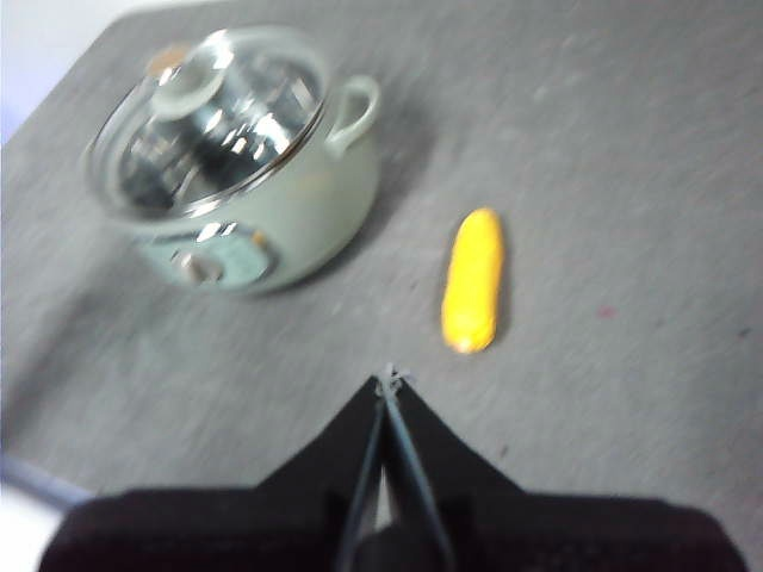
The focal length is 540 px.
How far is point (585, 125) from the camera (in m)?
0.508
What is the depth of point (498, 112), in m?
0.553
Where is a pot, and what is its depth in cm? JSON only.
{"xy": [256, 190], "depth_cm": 40.8}
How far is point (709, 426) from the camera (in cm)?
34.6
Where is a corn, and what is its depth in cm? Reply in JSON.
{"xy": [472, 280], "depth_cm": 42.0}
